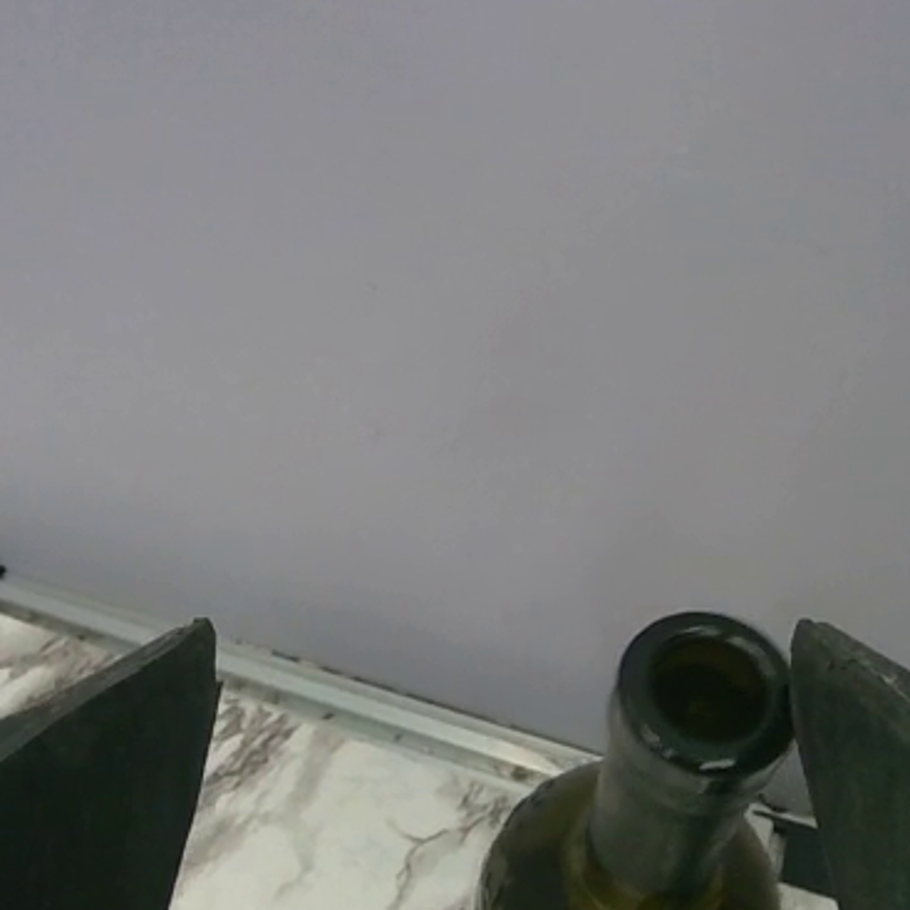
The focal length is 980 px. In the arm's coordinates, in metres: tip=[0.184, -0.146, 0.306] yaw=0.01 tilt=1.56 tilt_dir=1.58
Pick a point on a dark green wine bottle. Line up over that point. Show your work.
Dark green wine bottle: at (626, 901)
Where the gripper would land: (514, 852)
Gap right in the image: about 0.022 m
Gap up in the image: about -0.018 m
Image right, in the arm's axes = (cos(yaw), sin(yaw)) = (cos(0.01), sin(0.01)) = (1.000, 0.010)
Image up, in the arm's axes = (-sin(yaw), cos(yaw)) = (-0.010, 1.000)
Move = gap right * image right + gap up * image up = 0.022 * (1.000, 0.010) + (-0.018) * (-0.010, 1.000) = (0.022, -0.018) m
Goal = tip + move = (0.184, -0.146) + (0.022, -0.018) = (0.206, -0.164) m
Length of the move = sqrt(0.022^2 + (-0.018)^2) = 0.028 m
Already lined up (within 0.02 m)? 0.028 >= 0.02, so no
